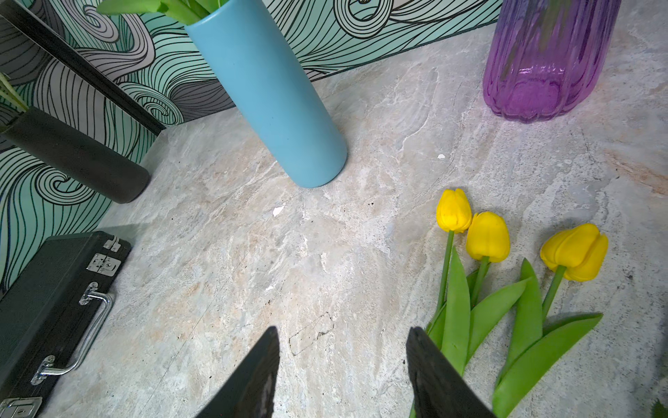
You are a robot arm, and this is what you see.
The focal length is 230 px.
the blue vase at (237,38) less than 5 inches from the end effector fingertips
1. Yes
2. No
2.
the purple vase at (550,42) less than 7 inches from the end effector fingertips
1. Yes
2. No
2.
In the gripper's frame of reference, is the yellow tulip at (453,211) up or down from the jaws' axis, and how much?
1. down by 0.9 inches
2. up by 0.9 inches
1.
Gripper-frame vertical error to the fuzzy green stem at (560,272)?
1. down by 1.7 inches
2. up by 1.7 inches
1.
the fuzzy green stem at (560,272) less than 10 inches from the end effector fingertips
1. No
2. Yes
2.
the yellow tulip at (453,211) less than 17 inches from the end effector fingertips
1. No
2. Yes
2.
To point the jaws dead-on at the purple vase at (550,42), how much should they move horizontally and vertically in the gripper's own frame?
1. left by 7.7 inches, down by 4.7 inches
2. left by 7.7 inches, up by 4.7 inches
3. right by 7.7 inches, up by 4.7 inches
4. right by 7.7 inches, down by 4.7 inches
3.
